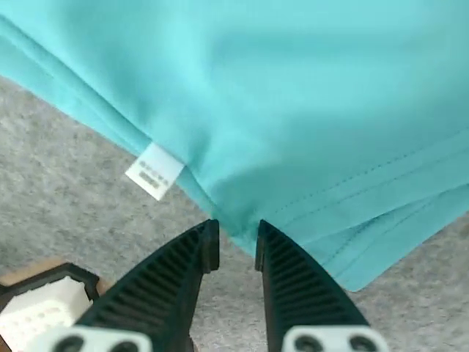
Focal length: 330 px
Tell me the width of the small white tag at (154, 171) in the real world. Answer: 1.6 centimeters
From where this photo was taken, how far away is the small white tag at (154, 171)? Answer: 12.5 centimeters
